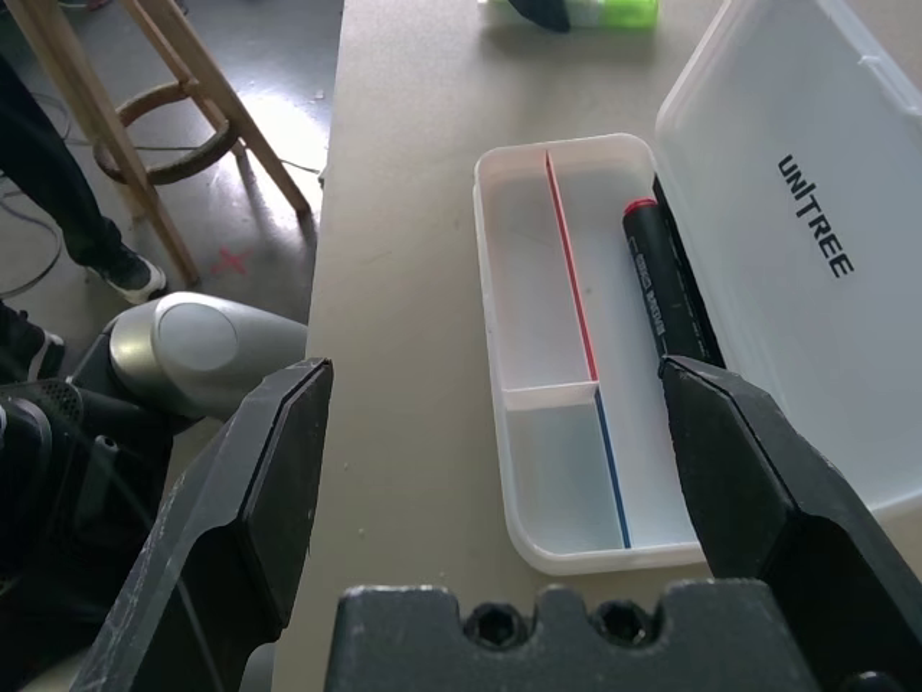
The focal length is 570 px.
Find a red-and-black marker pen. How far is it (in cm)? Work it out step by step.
Pixel: (670, 310)
Edge pixels: (643, 292), (682, 278)
Span in pixels = sqrt((682 - 643)^2 + (292 - 278)^2) = 41 px
Real span: about 1.6 cm
Depth = focal length * real span / span in pixels = 570 * 1.6 / 41 = 22.2 cm
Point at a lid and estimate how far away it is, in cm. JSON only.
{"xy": [788, 123], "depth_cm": 19.6}
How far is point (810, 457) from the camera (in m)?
0.08
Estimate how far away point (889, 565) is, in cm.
6.8
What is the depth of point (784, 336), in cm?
18.8
